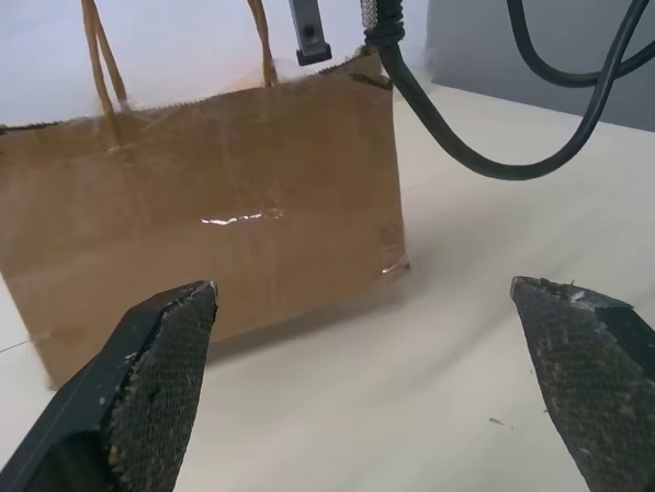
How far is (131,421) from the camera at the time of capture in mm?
61

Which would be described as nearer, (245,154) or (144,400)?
(144,400)

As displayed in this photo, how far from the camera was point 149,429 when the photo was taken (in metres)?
0.065

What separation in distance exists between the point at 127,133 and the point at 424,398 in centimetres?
20.9

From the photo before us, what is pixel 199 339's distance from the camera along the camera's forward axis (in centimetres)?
9.0

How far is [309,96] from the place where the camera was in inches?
9.15

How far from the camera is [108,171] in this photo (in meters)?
0.212

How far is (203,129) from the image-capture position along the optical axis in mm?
219

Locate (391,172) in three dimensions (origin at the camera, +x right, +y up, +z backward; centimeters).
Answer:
(3.9, 4.4, -26.3)

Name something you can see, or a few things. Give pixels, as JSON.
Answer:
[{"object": "black cable", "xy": [463, 153]}]

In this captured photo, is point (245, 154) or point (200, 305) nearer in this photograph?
point (200, 305)

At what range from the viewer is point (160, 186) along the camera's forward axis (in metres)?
0.221

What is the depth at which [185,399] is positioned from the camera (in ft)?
0.267

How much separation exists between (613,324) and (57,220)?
0.753 feet

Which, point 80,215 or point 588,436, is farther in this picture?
point 80,215

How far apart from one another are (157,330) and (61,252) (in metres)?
0.180

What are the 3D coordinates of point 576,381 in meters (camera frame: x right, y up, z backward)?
(0.044, -0.024, -0.076)
